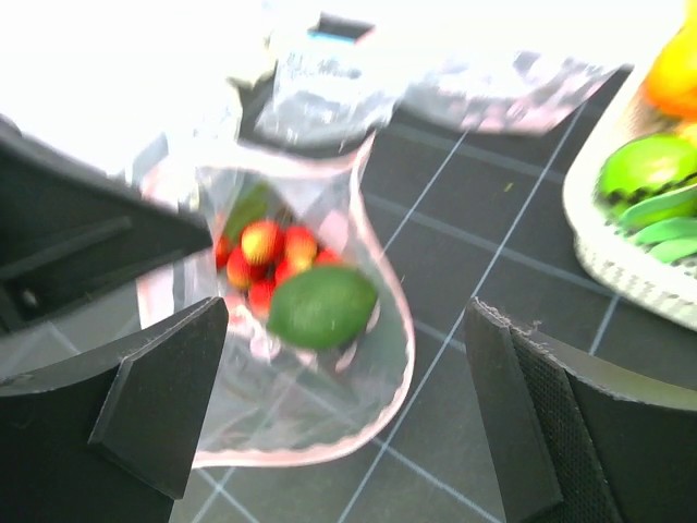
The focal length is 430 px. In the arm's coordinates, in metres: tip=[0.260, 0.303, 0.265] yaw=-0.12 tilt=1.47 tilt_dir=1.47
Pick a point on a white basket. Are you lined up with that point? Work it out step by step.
White basket: pixel (664, 289)
Where the gripper would land if lowered vertically: (419, 447)
Offset right in the picture ≈ 0.183 m
Offset up in the picture ≈ 0.077 m
Picture right, in the arm's axes = (cos(yaw), sin(yaw)) = (cos(-0.12), sin(-0.12)) = (0.993, -0.120)
Picture up, in the arm's axes = (-sin(yaw), cos(yaw)) = (0.120, 0.993)
Move = offset right × picture right + offset up × picture up = 0.183 × (0.993, -0.120) + 0.077 × (0.120, 0.993) = (0.191, 0.055) m
Goal = tip + move = (0.260, 0.303) + (0.191, 0.055) = (0.451, 0.358) m
Length of the move = √(0.191² + 0.055²) = 0.199 m
Lined up (within 0.02 m)? 0.199 ≥ 0.02, so no
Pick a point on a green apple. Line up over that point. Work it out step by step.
Green apple: pixel (657, 163)
Where the gripper would land if lowered vertically: (419, 447)
Offset right in the picture ≈ 0.217 m
Offset up in the picture ≈ 0.186 m
Picture right, in the arm's axes = (cos(yaw), sin(yaw)) = (cos(-0.12), sin(-0.12)) = (0.993, -0.120)
Picture up, in the arm's axes = (-sin(yaw), cos(yaw)) = (0.120, 0.993)
Move = offset right × picture right + offset up × picture up = 0.217 × (0.993, -0.120) + 0.186 × (0.120, 0.993) = (0.238, 0.159) m
Goal = tip + move = (0.260, 0.303) + (0.238, 0.159) = (0.498, 0.462) m
Length of the move = √(0.238² + 0.159²) = 0.286 m
Lined up before moving (within 0.02 m)? 0.286 ≥ 0.02, so no
